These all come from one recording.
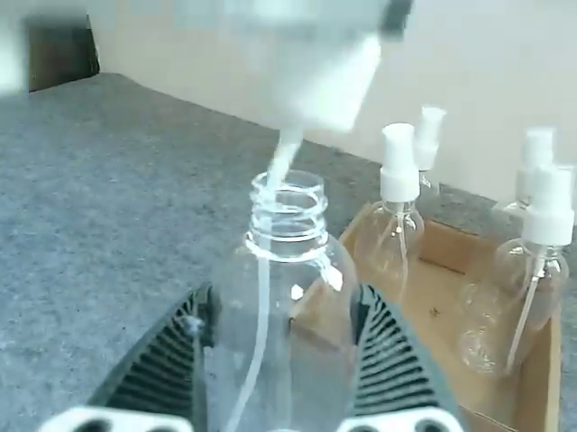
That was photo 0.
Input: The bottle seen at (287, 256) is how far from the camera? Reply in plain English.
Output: 10.2 centimeters.
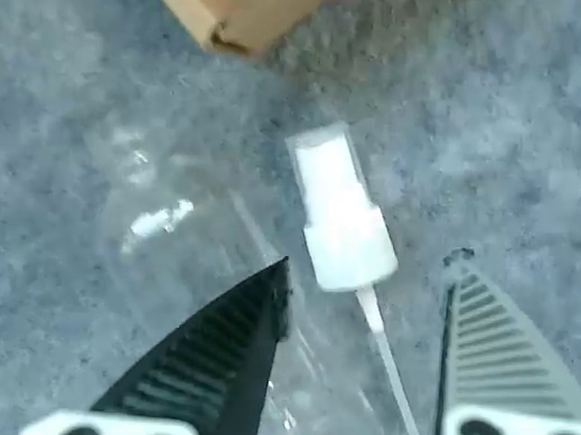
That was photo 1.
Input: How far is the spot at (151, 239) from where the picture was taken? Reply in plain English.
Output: The spot at (151, 239) sits about 15.9 centimeters away.
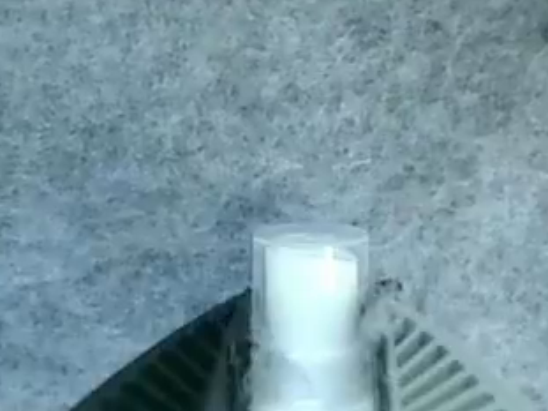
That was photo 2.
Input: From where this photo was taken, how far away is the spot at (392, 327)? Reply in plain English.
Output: Maybe 11.5 centimeters.
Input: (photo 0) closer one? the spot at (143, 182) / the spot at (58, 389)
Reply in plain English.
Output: That's the spot at (58, 389).
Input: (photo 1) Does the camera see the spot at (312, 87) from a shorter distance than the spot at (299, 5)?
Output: no
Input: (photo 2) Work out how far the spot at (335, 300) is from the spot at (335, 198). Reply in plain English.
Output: Approximately 2.0 centimeters.
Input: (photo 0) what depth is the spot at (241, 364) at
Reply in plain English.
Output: Roughly 10.9 centimeters from the viewpoint.
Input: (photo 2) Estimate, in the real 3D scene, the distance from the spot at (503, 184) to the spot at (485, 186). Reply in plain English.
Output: I'd say 0.3 centimeters.
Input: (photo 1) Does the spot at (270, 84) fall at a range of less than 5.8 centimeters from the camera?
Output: no
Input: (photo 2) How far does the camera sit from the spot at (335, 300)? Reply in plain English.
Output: 11.3 centimeters, roughly.
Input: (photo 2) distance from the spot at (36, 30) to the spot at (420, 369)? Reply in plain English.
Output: About 7.8 centimeters, straight-line.
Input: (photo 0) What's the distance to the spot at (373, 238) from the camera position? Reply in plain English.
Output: It's about 26.0 centimeters away.
